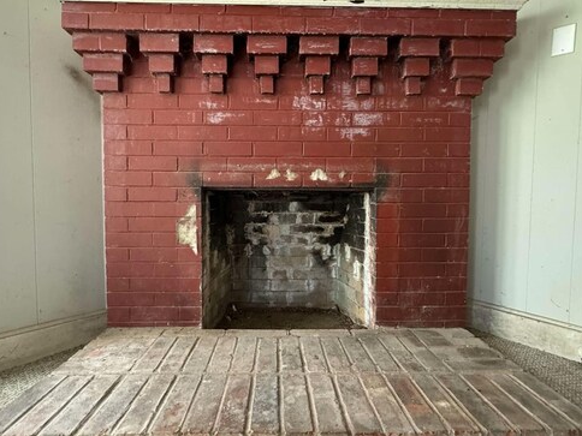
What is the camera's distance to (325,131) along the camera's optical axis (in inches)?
82.4

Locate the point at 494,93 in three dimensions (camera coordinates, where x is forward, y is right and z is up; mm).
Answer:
(2318, 1286, 793)

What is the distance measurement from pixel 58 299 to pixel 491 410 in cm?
226

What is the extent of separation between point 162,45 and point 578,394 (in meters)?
2.68

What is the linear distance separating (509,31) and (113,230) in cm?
245

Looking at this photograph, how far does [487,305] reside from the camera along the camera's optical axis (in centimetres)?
241

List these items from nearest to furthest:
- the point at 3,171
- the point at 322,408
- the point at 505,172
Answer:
the point at 322,408 → the point at 3,171 → the point at 505,172

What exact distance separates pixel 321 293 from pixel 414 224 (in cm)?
105

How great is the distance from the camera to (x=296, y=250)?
2.85 m

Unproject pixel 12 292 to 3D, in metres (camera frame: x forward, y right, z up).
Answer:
(1.95, -1.52, -0.41)

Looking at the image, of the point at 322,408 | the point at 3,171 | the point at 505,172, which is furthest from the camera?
the point at 505,172

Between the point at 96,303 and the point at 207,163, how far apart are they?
1.16 meters

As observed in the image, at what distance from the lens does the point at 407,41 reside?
1.98 m

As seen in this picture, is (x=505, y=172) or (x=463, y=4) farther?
(x=505, y=172)

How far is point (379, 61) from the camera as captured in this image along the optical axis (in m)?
2.07

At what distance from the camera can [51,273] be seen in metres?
2.09

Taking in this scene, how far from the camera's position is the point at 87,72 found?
2092 mm

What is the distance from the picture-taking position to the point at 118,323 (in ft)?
6.83

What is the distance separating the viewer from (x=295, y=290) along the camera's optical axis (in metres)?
2.89

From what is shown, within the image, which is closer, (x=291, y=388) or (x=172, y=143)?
(x=291, y=388)

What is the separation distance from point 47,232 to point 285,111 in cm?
155

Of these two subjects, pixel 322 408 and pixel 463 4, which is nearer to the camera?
pixel 322 408

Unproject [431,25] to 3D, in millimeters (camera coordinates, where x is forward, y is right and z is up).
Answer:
(1955, 751, 1036)
